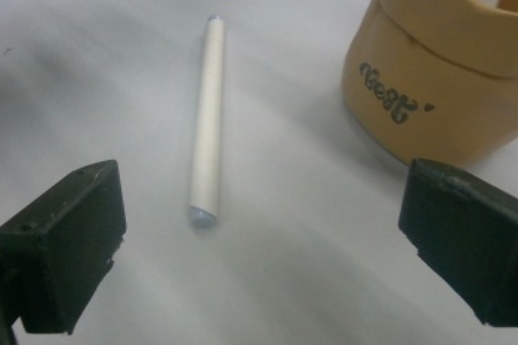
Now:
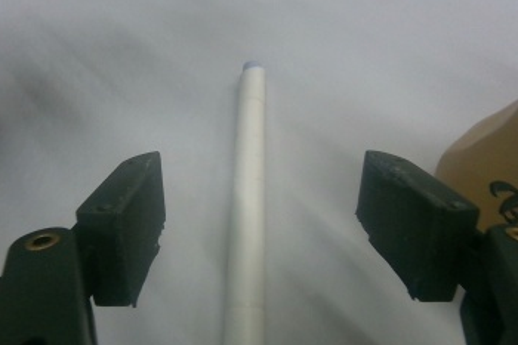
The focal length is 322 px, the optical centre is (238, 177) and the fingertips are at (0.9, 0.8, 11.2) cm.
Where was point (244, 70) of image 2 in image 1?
[208, 22]
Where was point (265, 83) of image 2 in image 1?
[225, 32]
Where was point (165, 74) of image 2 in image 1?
[146, 36]
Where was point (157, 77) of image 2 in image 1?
[141, 39]
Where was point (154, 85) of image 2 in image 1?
[138, 45]
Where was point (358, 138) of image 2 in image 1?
[308, 74]
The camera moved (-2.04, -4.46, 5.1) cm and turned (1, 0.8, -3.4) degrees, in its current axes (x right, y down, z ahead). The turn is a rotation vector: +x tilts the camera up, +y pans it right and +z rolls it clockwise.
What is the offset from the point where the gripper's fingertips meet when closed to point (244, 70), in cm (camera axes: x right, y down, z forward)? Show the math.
Match in image 1: (208, 22)
Lens distortion: small
With the camera's turn undone = (208, 22) rotated by (-1, -0.8, 3.4) degrees = (213, 27)
Shift in y = 27 − 70 = -43 px
Pixels from centre = 27 − 177 = -150 px
Depth = (focal length × move down − pixels from centre × move ahead) ÷ shift = (322 × (-4.46) − (-150) × 5.1) ÷ (-43) = (-1436.12 − (-765)) ÷ (-43) = -671.12 ÷ (-43) = 15.6 cm
Right of the camera = (x − centre x) × depth ÷ focal length = (244 − 238) × 15.6 ÷ 322 = 0.3 cm
Down from the camera = (y − centre y) × depth ÷ focal length = (70 − 177) × 15.6 ÷ 322 = -5.2 cm
Offset = (right, down, depth) − fingertips = (0.3, -5.2, 15.6) − (0.9, 0.8, 11.2) = (-0.6, -6.0, 4.4) cm
Between the fingers? no
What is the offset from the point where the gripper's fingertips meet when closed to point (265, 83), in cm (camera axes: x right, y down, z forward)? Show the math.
Match in image 1: (225, 32)
Lens distortion: small
With the camera's turn undone = (225, 32) rotated by (-1, -0.8, 3.4) degrees = (229, 38)
Shift in y = 38 − 83 = -45 px
Pixels from centre = 38 − 177 = -139 px
Depth = (focal length × move down − pixels from centre × move ahead) ÷ shift = (322 × (-4.46) − (-139) × 5.1) ÷ (-45) = (-1436.12 − (-708.9)) ÷ (-45) = -727.22 ÷ (-45) = 16.2 cm
Right of the camera = (x − centre x) × depth ÷ focal length = (265 − 238) × 16.2 ÷ 322 = 1.4 cm
Down from the camera = (y − centre y) × depth ÷ focal length = (83 − 177) × 16.2 ÷ 322 = -4.7 cm
Offset = (right, down, depth) − fingertips = (1.4, -4.7, 16.2) − (0.9, 0.8, 11.2) = (0.5, -5.5, 5.0) cm
Between the fingers? no
